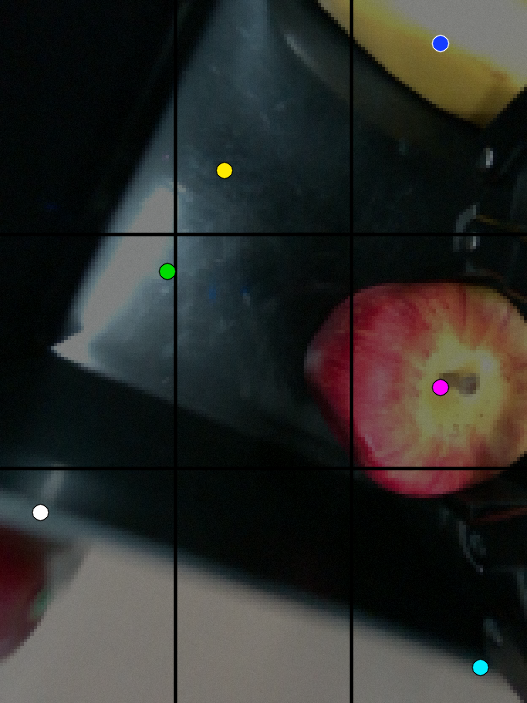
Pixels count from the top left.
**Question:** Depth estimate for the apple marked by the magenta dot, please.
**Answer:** 12.0 centimetres

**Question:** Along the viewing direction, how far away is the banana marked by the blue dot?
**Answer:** 15.7 centimetres

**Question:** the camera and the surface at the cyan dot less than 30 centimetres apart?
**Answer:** Yes

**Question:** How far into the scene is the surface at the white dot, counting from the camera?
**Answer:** 9.2 centimetres

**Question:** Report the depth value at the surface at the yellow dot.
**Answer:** 18.1 centimetres

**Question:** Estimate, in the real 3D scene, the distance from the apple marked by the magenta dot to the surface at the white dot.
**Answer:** 10.5 centimetres

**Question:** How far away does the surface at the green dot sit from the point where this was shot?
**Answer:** 18.3 centimetres

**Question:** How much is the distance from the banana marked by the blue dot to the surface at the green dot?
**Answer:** 13.7 centimetres

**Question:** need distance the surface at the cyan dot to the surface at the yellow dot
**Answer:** 19.1 centimetres

